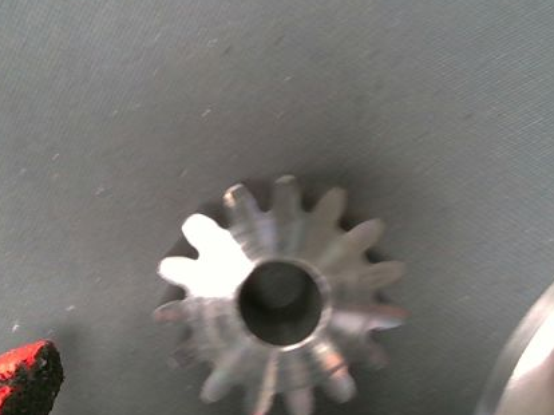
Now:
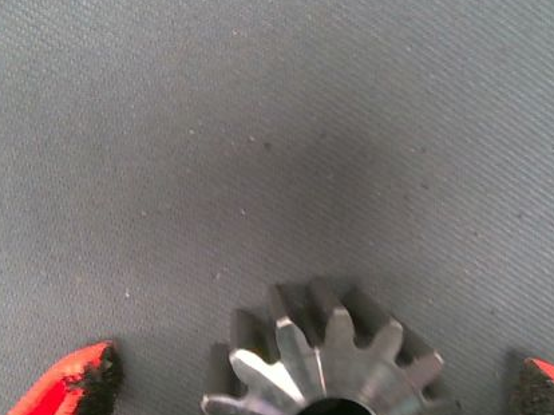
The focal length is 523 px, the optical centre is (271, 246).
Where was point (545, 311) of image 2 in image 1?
[495, 208]
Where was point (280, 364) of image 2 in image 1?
[231, 228]
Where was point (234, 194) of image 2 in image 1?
[197, 96]
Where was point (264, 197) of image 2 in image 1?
[225, 98]
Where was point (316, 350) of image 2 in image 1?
[266, 213]
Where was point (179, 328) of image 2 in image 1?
[149, 224]
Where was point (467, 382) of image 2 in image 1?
[422, 277]
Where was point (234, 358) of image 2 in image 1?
[189, 224]
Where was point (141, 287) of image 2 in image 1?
[113, 184]
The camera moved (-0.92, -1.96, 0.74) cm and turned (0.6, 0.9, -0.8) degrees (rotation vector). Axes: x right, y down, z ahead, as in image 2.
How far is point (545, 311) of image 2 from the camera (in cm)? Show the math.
Same point in image 1: (495, 208)
Lens distortion: small
Corrected for the turn = (495, 208) rotated by (-0.6, -0.9, 0.8) degrees = (486, 217)
Disparity in y = 217 - 311 = -94 px
Pixels from centre = 217 - 246 = -29 px
Depth = (focal length * move down - pixels from centre * move ahead) / disparity = (523 * (-1.96) - (-29) * 0.74) / (-94) = (-1025.08 - (-21.46)) / (-94) = -1003.62 / (-94) = 10.7 cm
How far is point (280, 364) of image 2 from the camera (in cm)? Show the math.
Same point in image 1: (231, 228)
Lens distortion: small
Corrected for the turn = (231, 228) rotated by (-0.6, -0.9, 0.8) degrees = (223, 233)
Disparity in y = 233 - 364 = -131 px
Pixels from centre = 233 - 246 = -13 px
Depth = (focal length * move down - pixels from centre * move ahead) / disparity = (523 * (-1.96) - (-13) * 0.74) / (-131) = (-1025.08 - (-9.62)) / (-131) = -1015.46 / (-131) = 7.8 cm
